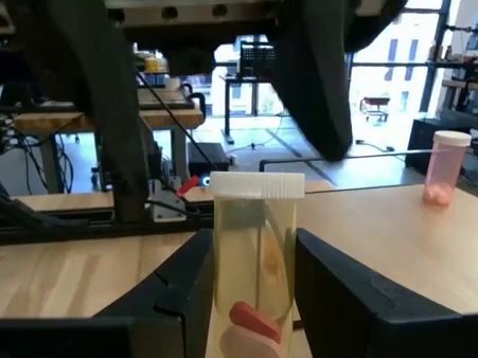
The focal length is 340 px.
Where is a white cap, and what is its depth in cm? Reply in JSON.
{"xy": [232, 184], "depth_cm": 10.0}
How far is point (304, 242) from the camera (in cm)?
9.3
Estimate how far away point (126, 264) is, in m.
0.46
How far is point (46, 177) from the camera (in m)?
1.45
